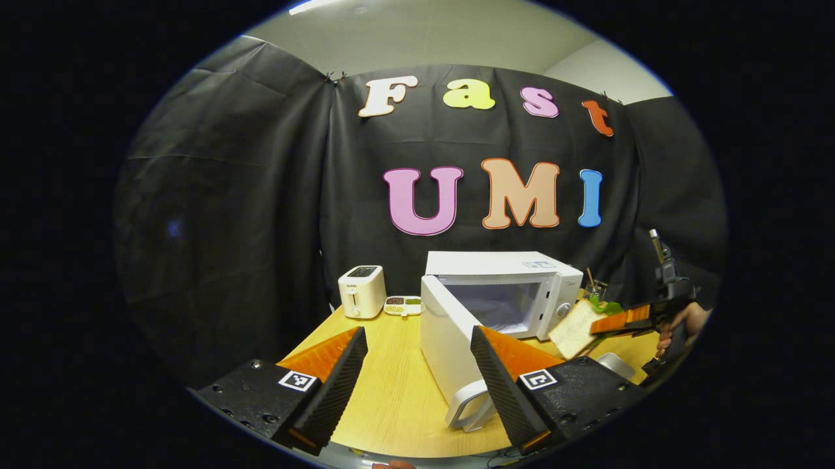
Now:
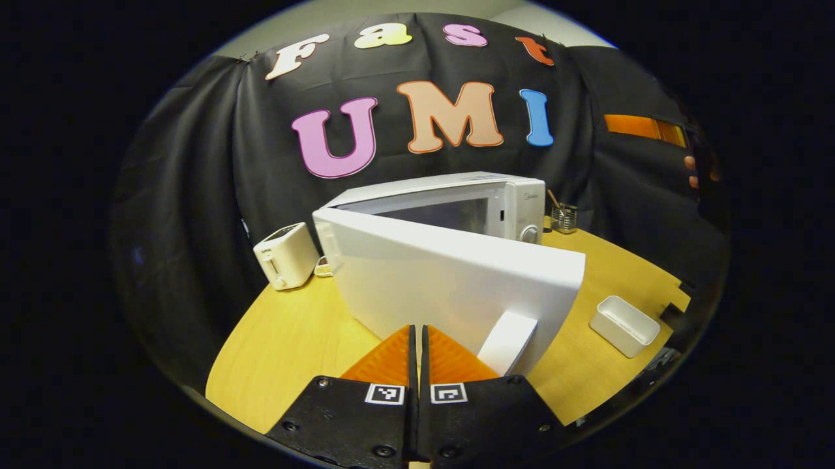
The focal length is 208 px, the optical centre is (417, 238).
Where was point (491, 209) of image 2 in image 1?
[541, 290]
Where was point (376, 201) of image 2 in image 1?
[463, 276]
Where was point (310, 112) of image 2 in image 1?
[402, 168]
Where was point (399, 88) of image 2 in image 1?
[483, 164]
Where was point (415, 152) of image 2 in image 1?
[487, 227]
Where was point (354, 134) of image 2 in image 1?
[439, 200]
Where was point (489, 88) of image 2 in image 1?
[555, 169]
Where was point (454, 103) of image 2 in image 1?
[525, 184]
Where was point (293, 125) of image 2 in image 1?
[385, 176]
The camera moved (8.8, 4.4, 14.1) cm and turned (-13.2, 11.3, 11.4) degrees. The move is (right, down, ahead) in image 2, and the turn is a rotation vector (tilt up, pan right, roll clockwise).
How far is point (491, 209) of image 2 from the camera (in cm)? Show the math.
Same point in image 1: (541, 290)
Lens distortion: too large to triangulate
Depth by eye ≈ 36.0 cm
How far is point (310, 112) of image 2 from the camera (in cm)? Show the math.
Same point in image 1: (402, 168)
Lens distortion: too large to triangulate
Depth by eye ≈ 51.1 cm
